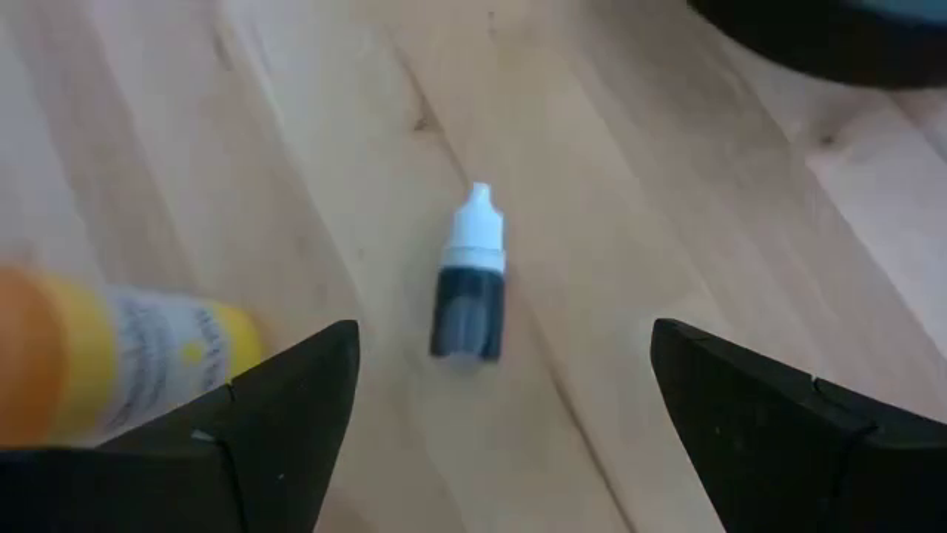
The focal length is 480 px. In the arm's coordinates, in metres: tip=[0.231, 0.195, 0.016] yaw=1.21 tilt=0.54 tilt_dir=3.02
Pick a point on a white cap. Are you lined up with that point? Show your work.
White cap: pixel (475, 245)
Going straight down, the gripper lands at: (523, 343)
Offset right in the picture ≈ -0.011 m
Offset up in the picture ≈ 0.026 m
Picture right, in the arm's axes = (cos(yaw), sin(yaw)) = (cos(1.21), sin(1.21)) = (0.353, 0.936)
Picture up, in the arm's axes = (-sin(yaw), cos(yaw)) = (-0.936, 0.353)
Move = offset right * picture right + offset up * picture up = -0.011 * (0.353, 0.936) + 0.026 * (-0.936, 0.353) = (-0.028, -0.001) m
Target = tip + move = (0.231, 0.195) + (-0.028, -0.001) = (0.203, 0.194) m
Distance to move = sqrt((-0.028)^2 + (-0.001)^2) = 0.028 m
Lined up (within 0.02 m)? 0.028 >= 0.02, so no
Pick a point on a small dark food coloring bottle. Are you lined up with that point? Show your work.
Small dark food coloring bottle: pixel (468, 302)
Going straight down, the gripper lands at: (523, 343)
Offset right in the picture ≈ -0.012 m
Offset up in the picture ≈ 0.010 m
Picture right, in the arm's axes = (cos(yaw), sin(yaw)) = (cos(1.21), sin(1.21)) = (0.353, 0.936)
Picture up, in the arm's axes = (-sin(yaw), cos(yaw)) = (-0.936, 0.353)
Move = offset right * picture right + offset up * picture up = -0.012 * (0.353, 0.936) + 0.010 * (-0.936, 0.353) = (-0.014, -0.008) m
Target = tip + move = (0.231, 0.195) + (-0.014, -0.008) = (0.217, 0.187) m
Distance to move = sqrt((-0.014)^2 + (-0.008)^2) = 0.016 m
Lined up (within 0.02 m)? 0.016 < 0.02, so yes
